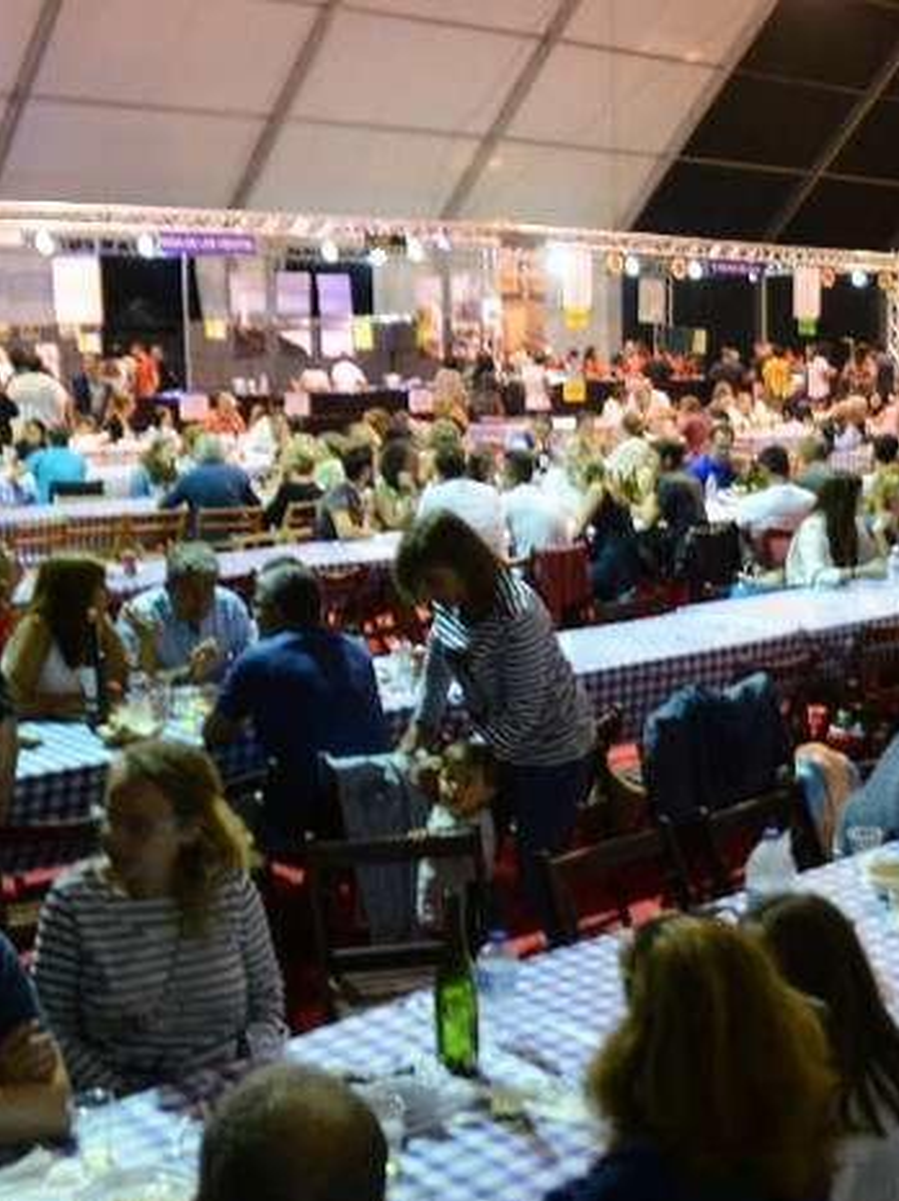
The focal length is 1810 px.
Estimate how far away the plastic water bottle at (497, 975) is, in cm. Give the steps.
Opposite edges: (491, 932), (505, 1005)
Real size ≈ 14.3 cm
Size in the image = √((505 - 491)² + (1005 - 932)²) = 74 px
Depth = focal length × real size / size in the image = 1810 × 14.3 / 74 = 349.8 cm
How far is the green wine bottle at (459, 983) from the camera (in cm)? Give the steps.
Opposite edges: (456, 891), (455, 1076)
Real size ≈ 32.8 cm
Size in the image = √((456 - 455)² + (1076 - 891)²) = 185 px
Depth = focal length × real size / size in the image = 1810 × 32.8 / 185 = 320.9 cm
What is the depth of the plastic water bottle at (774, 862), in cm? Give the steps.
Opposite edges: (769, 827), (769, 897)
Real size ≈ 15.4 cm
Size in the image = 897 - 827 = 70 px
Depth = focal length × real size / size in the image = 1810 × 15.4 / 70 = 398.2 cm
